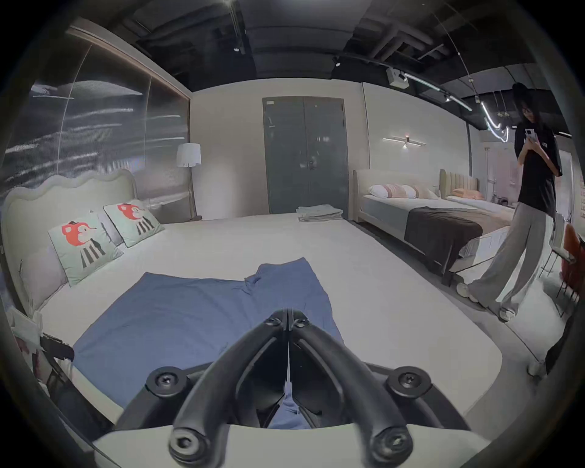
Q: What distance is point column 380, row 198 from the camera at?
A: 236.5 centimeters
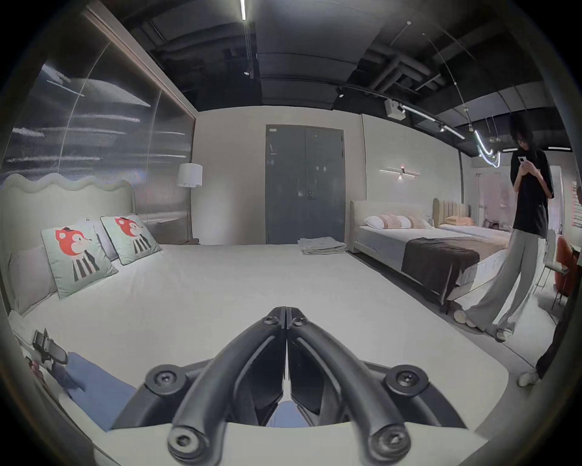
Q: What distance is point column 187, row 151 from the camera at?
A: 245.9 centimeters
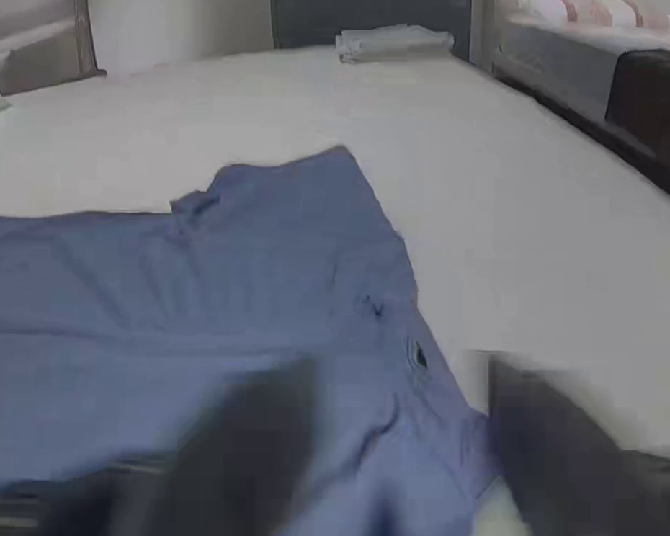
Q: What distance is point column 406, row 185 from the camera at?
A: 43.0 centimeters
